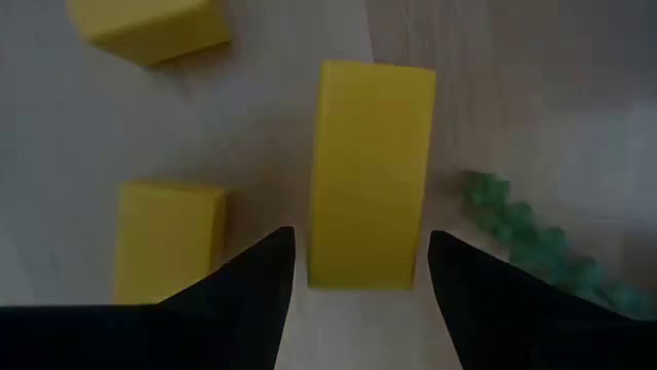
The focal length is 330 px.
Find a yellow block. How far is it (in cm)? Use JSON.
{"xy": [375, 97], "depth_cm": 8.1}
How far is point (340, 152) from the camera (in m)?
0.08
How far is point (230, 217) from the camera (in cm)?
11.4
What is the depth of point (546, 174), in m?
0.12
